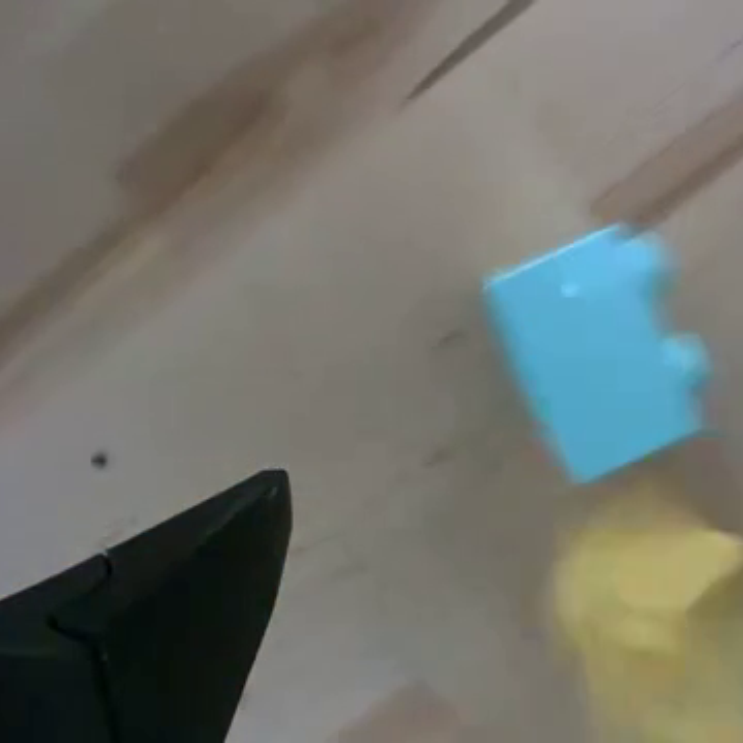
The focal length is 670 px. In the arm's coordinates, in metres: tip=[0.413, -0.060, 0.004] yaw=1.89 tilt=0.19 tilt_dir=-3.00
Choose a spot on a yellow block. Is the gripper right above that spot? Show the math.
Yellow block: pixel (644, 591)
Where the gripper would land: (510, 462)
Gap right in the image ~ 0.027 m
Gap up in the image ~ -0.027 m
Image right, in the arm's axes = (cos(yaw), sin(yaw)) = (cos(1.89), sin(1.89)) = (-0.314, 0.949)
Image up, in the arm's axes = (-sin(yaw), cos(yaw)) = (-0.949, -0.314)
Move = gap right * image right + gap up * image up = 0.027 * (-0.314, 0.949) + (-0.027) * (-0.949, -0.314) = (0.017, 0.034) m
New position = tip + move = (0.413, -0.060) + (0.017, 0.034) = (0.430, -0.026) m
Distance to move = sqrt(0.017**2 + 0.034**2) = 0.038 m
Lined up (within 0.02 m)? 0.038 >= 0.02, so no
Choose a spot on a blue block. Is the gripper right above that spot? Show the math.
Blue block: pixel (599, 351)
Where the gripper would land: (510, 462)
Gap right in the image ~ 0.009 m
Gap up in the image ~ 0.024 m
Image right, in the arm's axes = (cos(yaw), sin(yaw)) = (cos(1.89), sin(1.89)) = (-0.314, 0.949)
Image up, in the arm's axes = (-sin(yaw), cos(yaw)) = (-0.949, -0.314)
Move = gap right * image right + gap up * image up = 0.009 * (-0.314, 0.949) + 0.024 * (-0.949, -0.314) = (-0.026, 0.001) m
New position = tip + move = (0.413, -0.060) + (-0.026, 0.001) = (0.387, -0.059) m
Distance to move = sqrt((-0.026)**2 + 0.001**2) = 0.026 m
Lined up (within 0.02 m)? 0.026 >= 0.02, so no
